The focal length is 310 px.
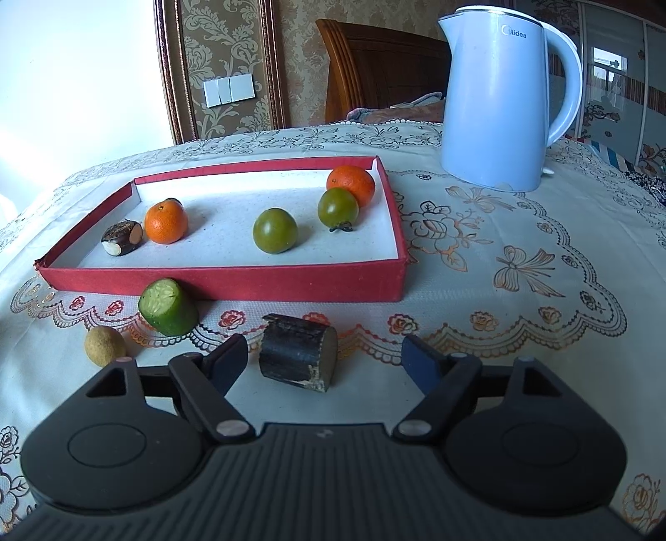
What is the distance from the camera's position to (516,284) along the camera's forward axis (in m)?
0.19

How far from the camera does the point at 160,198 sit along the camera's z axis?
1.166 feet

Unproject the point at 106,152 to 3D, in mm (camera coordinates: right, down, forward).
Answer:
(-678, -350, 755)

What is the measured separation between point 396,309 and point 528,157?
28.5 cm

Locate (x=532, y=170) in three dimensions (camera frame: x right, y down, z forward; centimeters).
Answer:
(26.5, -11.7, 31.3)

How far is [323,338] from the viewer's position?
13.4cm

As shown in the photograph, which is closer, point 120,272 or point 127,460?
point 127,460

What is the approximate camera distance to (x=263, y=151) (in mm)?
480

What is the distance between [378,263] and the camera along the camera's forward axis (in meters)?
0.17

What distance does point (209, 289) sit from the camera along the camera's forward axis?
0.630 feet

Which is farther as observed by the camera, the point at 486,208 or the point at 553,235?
the point at 486,208

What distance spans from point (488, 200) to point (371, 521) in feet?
1.09

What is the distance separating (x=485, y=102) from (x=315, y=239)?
261mm

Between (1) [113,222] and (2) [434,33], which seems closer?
(1) [113,222]

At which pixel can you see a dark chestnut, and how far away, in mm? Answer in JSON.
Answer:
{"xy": [121, 239], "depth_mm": 248}

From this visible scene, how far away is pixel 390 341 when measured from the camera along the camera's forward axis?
168mm

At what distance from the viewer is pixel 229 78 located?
0.84m

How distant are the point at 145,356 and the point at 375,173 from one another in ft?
0.89

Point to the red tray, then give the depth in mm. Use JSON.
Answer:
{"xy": [233, 283], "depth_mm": 187}
